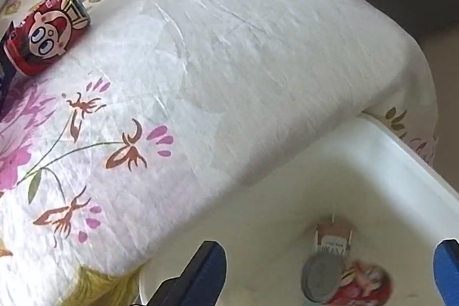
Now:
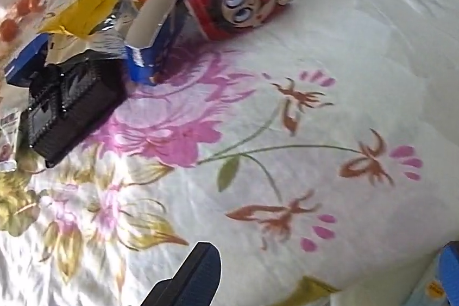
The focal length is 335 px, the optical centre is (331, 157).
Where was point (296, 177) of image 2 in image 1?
[76, 177]
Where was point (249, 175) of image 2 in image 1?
[46, 184]
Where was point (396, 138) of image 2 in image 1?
[152, 121]
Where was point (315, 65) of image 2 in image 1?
[98, 74]
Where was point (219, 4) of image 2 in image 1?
[27, 42]
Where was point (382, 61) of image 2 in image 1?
[151, 54]
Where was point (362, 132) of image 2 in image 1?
[125, 123]
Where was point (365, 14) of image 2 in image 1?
[146, 16]
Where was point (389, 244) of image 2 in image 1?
[143, 224]
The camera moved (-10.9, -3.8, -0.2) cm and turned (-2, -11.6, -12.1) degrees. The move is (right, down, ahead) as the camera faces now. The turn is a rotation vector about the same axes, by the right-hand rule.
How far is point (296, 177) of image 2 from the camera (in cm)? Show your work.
In image 1: (76, 177)
Lens distortion: too large to triangulate
Depth by eye ≈ 20.8 cm
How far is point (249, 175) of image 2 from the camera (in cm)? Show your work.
In image 1: (46, 184)
Lens distortion: too large to triangulate
Depth by eye ≈ 21.1 cm
